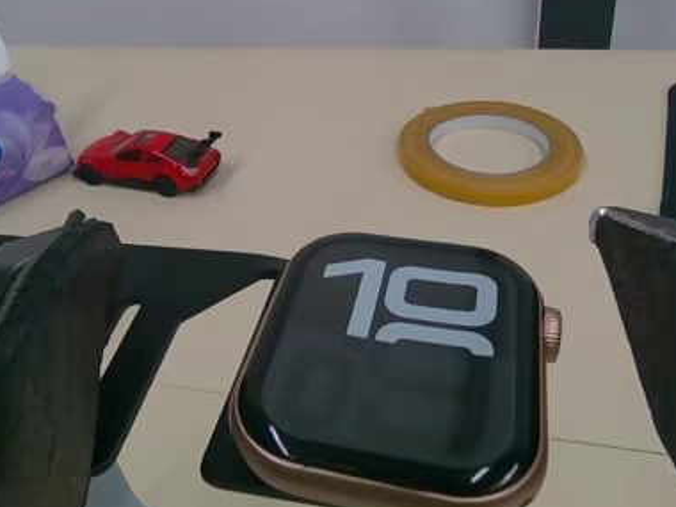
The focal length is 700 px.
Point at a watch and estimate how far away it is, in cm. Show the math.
Location: (388, 399)
Opposite edges: (247, 356), (544, 399)
Size in pixels = sqrt((544 - 247)**2 + (399 - 356)**2) = 300 px
Real size ~ 3.6 cm
Distance = focal length * real size / size in pixels = 700 * 3.6 / 300 = 8.4 cm
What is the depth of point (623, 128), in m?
0.47
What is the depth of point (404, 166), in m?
0.45
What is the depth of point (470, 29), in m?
0.77
